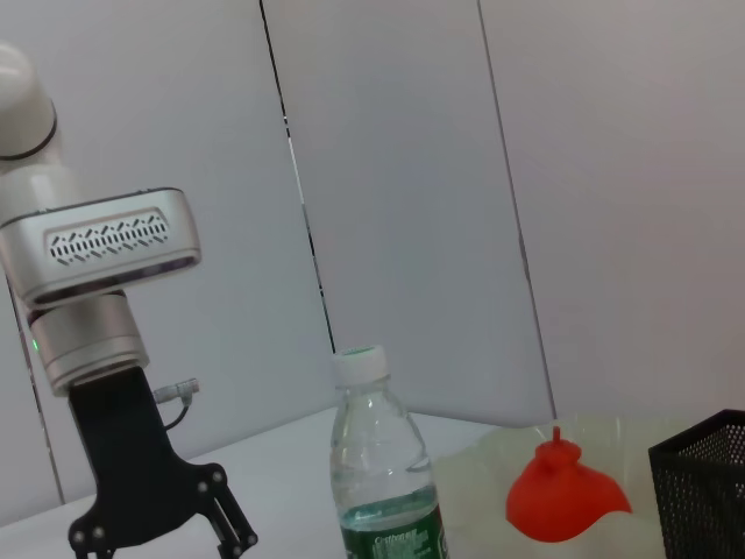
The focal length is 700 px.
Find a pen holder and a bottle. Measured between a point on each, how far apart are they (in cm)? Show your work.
Pen holder: pixel (707, 488), depth ≈ 33.1 cm
Bottle: pixel (380, 471), depth ≈ 39.0 cm
Difference in the image plane ≈ 15.2 cm
Depth difference = 39.0 - 33.1 = 5.9 cm
Straight-line distance = √(difference in the image plane² + depth difference²) = √(15.2² + 5.9²) = 16.3 cm
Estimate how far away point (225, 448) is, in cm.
93.8
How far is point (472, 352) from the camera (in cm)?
81.8
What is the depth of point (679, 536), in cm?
35.0
